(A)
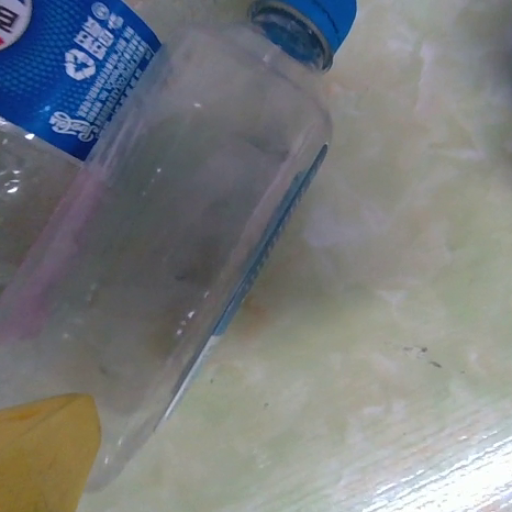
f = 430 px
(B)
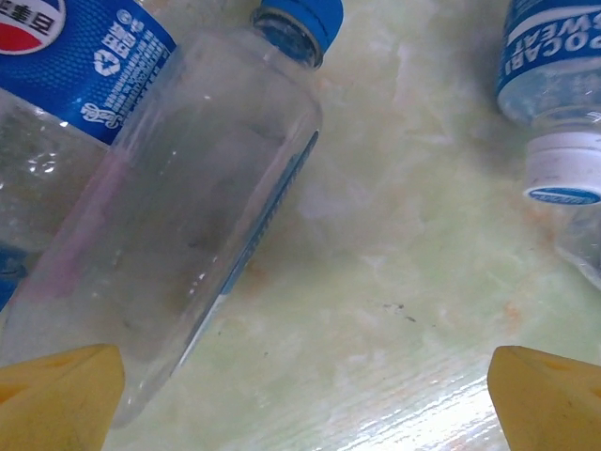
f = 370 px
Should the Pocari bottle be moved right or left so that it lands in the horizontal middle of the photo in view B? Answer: Right
